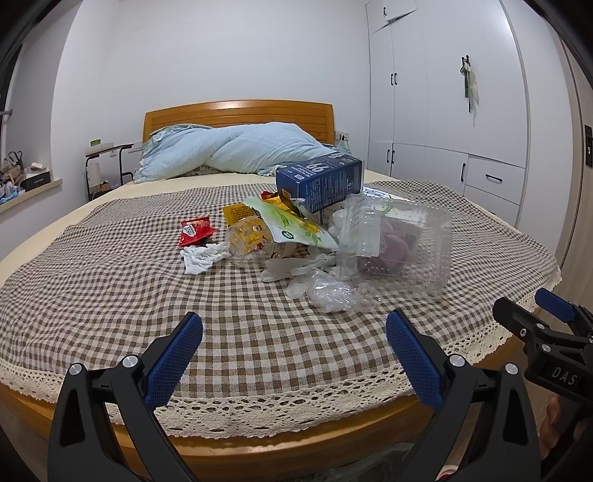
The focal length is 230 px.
The point at column 398, row 69 is at a depth of 1.33 meters.
From the camera, the point at column 395, row 147 is more distant than the checked cloth @ column 111, row 296 by 1.45 meters.
The distance between the lens and the point at column 204, row 371 is 0.15 meters.
The estimated depth of the point at column 292, row 132 from the camera is 1.17 meters.
The scene depth at the point at column 396, row 118 is 1.57 meters.
